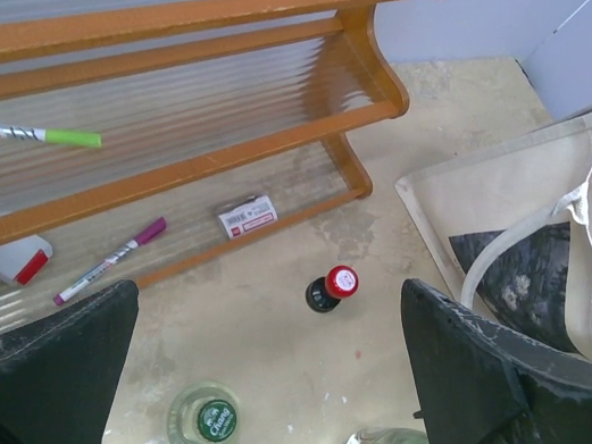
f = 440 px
Prompt: How much distance separates the camera from the spot at pixel (355, 227) (centimeters)? Tell me briefly.
Response: Its depth is about 61.0 centimeters.

Prompt: The spot at pixel (423, 207) or the spot at pixel (40, 327), farther from camera? Tell me briefly.
Response: The spot at pixel (423, 207) is deeper.

Prompt: How far are the spot at pixel (423, 207) and the spot at pixel (355, 227) from each other (centimeters)? Tell me briefly.
Response: Roughly 10.4 centimeters in a straight line.

Prompt: Which one's nearer, the spot at pixel (28, 384) or the spot at pixel (86, 257)? Tell me briefly.
Response: The spot at pixel (28, 384), by the look of it.

Prompt: Which is at a greater distance from the camera, the spot at pixel (35, 248) or the spot at pixel (473, 118)? Tell me briefly.
Response: The spot at pixel (473, 118).

Prompt: Work out how far the spot at pixel (35, 248) is from the spot at pixel (473, 118). (in centimeters) Tell me briefly.
Response: Best guess: 70.5 centimeters.

